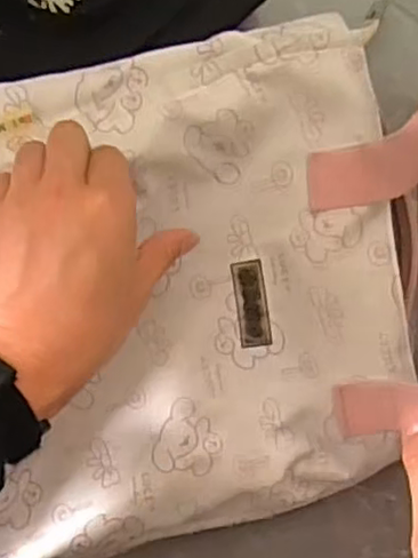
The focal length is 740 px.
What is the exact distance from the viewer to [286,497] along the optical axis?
488mm

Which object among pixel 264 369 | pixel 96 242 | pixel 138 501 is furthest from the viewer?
pixel 264 369

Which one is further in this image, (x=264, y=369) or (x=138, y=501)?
(x=264, y=369)

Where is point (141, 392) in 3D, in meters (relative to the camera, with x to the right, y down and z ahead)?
(-0.045, 0.076, 0.486)

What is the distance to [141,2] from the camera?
0.521 meters

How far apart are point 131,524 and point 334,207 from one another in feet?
0.781

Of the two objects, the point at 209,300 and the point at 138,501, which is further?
the point at 209,300

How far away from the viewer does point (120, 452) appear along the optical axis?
0.476m

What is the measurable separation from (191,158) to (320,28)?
115mm

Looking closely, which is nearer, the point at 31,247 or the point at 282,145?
the point at 31,247

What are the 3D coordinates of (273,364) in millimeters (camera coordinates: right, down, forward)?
(44, 59, 503)

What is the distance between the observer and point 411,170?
445mm

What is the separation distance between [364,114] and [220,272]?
133 mm

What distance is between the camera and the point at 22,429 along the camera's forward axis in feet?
1.151

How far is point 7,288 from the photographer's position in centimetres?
37.3

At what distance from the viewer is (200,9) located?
0.524 meters

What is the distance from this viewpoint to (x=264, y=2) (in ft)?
1.781

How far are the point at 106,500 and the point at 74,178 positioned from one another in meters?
0.210

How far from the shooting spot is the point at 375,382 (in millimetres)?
455

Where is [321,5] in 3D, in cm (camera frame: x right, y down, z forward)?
(7.6, -18.6, 54.1)

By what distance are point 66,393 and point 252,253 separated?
0.186 m

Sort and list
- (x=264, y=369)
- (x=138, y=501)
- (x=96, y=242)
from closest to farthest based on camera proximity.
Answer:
(x=96, y=242) → (x=138, y=501) → (x=264, y=369)

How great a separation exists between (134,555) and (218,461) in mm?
115
